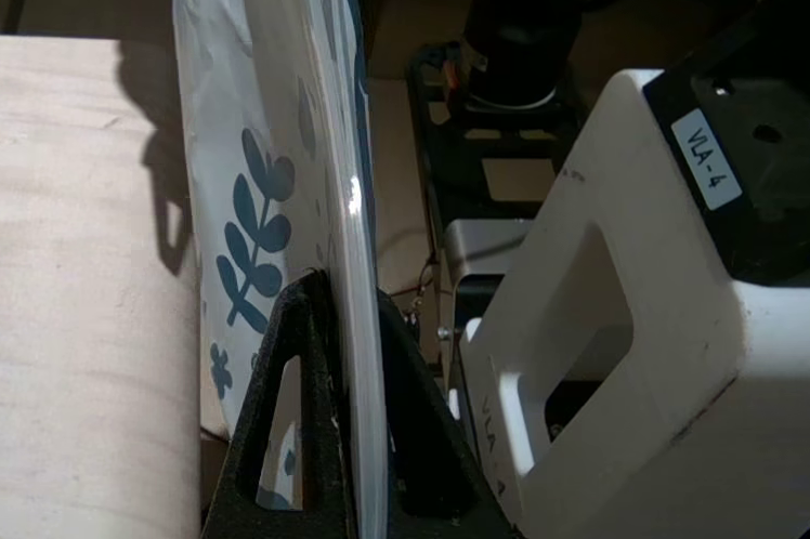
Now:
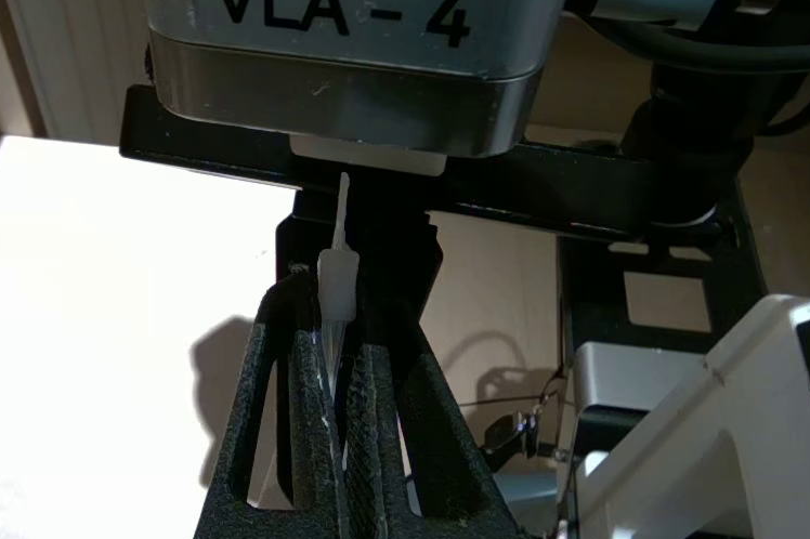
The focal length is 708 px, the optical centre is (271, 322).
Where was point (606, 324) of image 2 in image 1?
[471, 203]
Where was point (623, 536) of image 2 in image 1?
[509, 381]
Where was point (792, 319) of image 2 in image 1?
[637, 83]
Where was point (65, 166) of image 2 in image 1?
out of view
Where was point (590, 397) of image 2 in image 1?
[463, 269]
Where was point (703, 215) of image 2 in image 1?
[545, 97]
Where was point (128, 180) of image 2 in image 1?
out of view
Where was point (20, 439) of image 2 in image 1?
out of view
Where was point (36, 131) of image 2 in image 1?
out of view
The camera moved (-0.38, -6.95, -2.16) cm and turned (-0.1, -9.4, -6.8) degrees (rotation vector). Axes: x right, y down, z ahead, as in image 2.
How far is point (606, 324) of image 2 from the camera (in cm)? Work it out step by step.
Same point in image 1: (471, 203)
Lens distortion: small
With the camera's turn undone = (471, 203) rotated by (0.1, 9.4, 6.8) degrees = (618, 227)
Parallax in y = 227 - 324 = -97 px
Pixels from centre = 227 - 322 = -95 px
Depth = (focal length * move down - pixels from centre * move ahead) / parallax = (708 * (-6.95) - (-95) * (-2.16)) / (-97) = (-4920.6 - 205.2) / (-97) = -5125.8 / (-97) = 52.8 cm
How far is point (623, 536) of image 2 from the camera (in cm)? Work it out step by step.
Same point in image 1: (509, 381)
Lens distortion: small
With the camera's turn undone = (509, 381) rotated by (0.1, 9.4, 6.8) degrees = (637, 421)
Parallax in y = 421 - 536 = -115 px
Pixels from centre = 421 - 322 = 99 px
Depth = (focal length * move down - pixels from centre * move ahead) / parallax = (708 * (-6.95) - 99 * (-2.16)) / (-115) = (-4920.6 - (-213.84)) / (-115) = -4706.76 / (-115) = 40.9 cm
